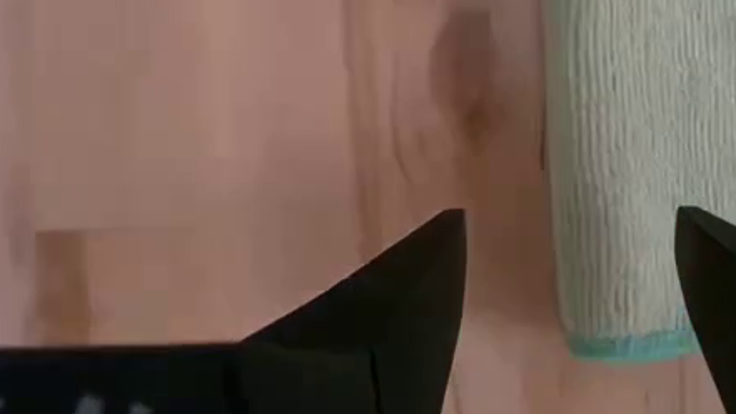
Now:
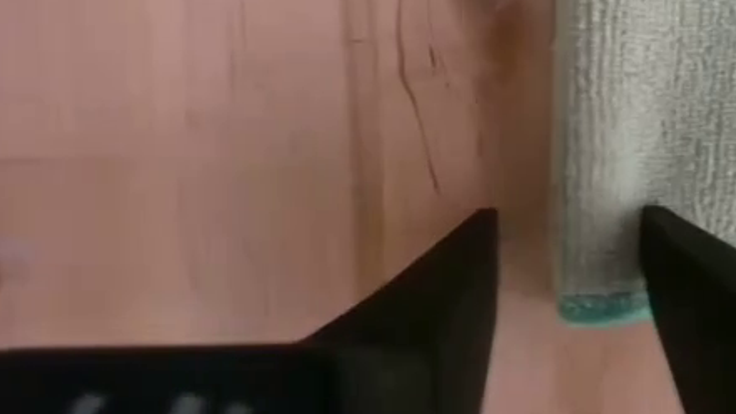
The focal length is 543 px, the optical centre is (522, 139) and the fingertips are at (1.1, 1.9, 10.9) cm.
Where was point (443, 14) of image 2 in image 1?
[426, 107]
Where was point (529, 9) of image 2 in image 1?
[492, 101]
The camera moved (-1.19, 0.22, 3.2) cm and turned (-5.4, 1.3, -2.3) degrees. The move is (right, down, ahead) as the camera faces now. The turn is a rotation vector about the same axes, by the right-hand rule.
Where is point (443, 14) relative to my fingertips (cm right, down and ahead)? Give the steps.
In image 1: (426, 107)
Lens distortion: small
Without the rotation = (426, 107) rotated by (5.4, -1.3, 2.3) degrees = (415, 51)
Shift in y = 51 − 14 = 37 px
Pixels from centre = 51 − 139 = -88 px
Depth = (focal length × move down − pixels from centre × move ahead) / shift = (543 × 0.22 − (-88) × 3.2) / 37 = (119.46 − (-281.6)) / 37 = 401.06 / 37 = 10.8 cm
Right of the camera = (x − centre x) × depth / focal length = (443 − 522) × 10.8 / 543 = -1.6 cm
Down from the camera = (y − centre y) × depth / focal length = (14 − 139) × 10.8 / 543 = -2.5 cm
From the fingertips = (right, down, depth) − fingertips = (-1.6, -2.5, 10.8) − (1.1, 1.9, 10.9) = (-2.7, -4.4, -0.1) cm
Between the fingers? no
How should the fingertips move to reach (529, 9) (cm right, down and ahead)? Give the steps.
In image 1: (492, 101)
Lens distortion: small
Without the rotation = (492, 101) rotated by (5.4, -1.3, 2.3) degrees = (482, 48)
Shift in x = 482 − 529 = -47 px
Pixels from centre = 482 − 522 = -40 px
Depth = (focal length × move right − pixels from centre × move ahead) / shift = (543 × (-1.19) − (-40) × 3.2) / (-47) = (-646.17 − (-128)) / (-47) = -518.17 / (-47) = 11.0 cm
Right of the camera = (x − centre x) × depth / focal length = (529 − 522) × 11.0 / 543 = 0.1 cm
Down from the camera = (y − centre y) × depth / focal length = (9 − 139) × 11.0 / 543 = -2.6 cm
From the fingertips = (right, down, depth) − fingertips = (0.1, -2.6, 11.0) − (1.1, 1.9, 10.9) = (-1.0, -4.5, 0.1) cm
Between the fingers? no
